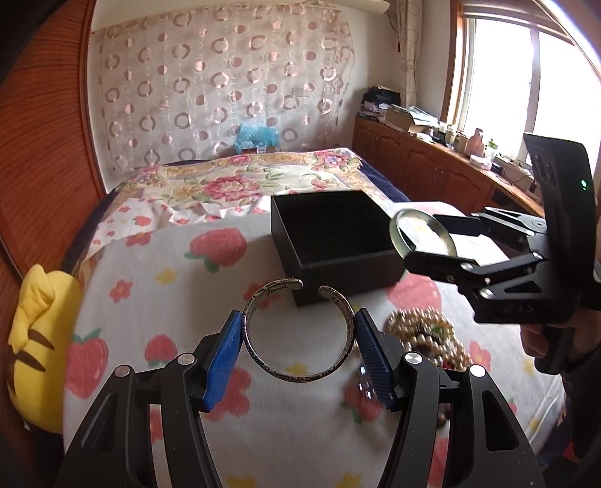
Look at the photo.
From where the picture was taken, the white bedspread at pixel (157, 308) is about 20.7 centimetres away.
The direct distance between pixel (410, 81) and the wooden cabinet at pixel (432, 164) works out to 96.6 centimetres.
In this image, the depth of pixel (313, 129) is roughly 192.8 centimetres.
The range from the camera to the wooden cabinet at pixel (432, 164) is 131.7 centimetres.
From the lens, the black box at pixel (334, 240) is about 29.7 centimetres away.
Along the camera's viewing axis, pixel (410, 81) is 146.6 centimetres out.
The camera sees pixel (265, 128) at a depth of 181.1 centimetres.
From the viewpoint of this photo, pixel (279, 399) is 15.6 centimetres away.
